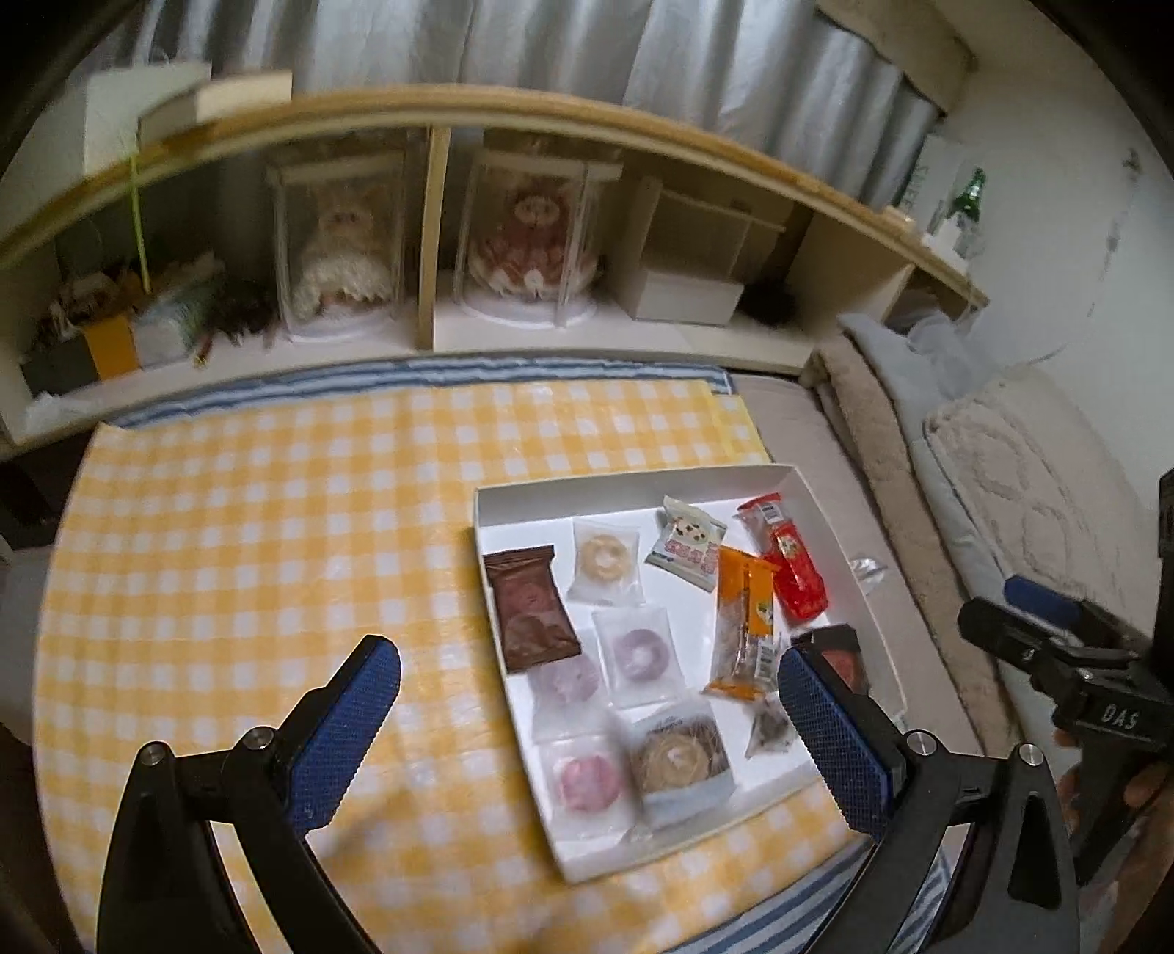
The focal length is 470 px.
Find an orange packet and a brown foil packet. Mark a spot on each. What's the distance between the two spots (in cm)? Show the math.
Orange packet: at (739, 674), depth: about 33.2 cm
Brown foil packet: at (536, 627), depth: about 31.7 cm
Offset in the image plane: about 15.9 cm
Depth offset = 33.2 - 31.7 = 1.5 cm
Distance = sqrt(offset in the image plane^2 + depth offset^2) = sqrt(15.9^2 + 1.5^2) = 16.0 cm
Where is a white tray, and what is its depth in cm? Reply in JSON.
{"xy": [515, 514], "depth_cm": 36.8}
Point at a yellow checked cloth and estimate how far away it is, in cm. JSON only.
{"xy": [230, 555], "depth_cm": 28.3}
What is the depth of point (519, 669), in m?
0.302
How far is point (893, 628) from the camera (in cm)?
43.7
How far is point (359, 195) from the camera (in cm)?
33.9
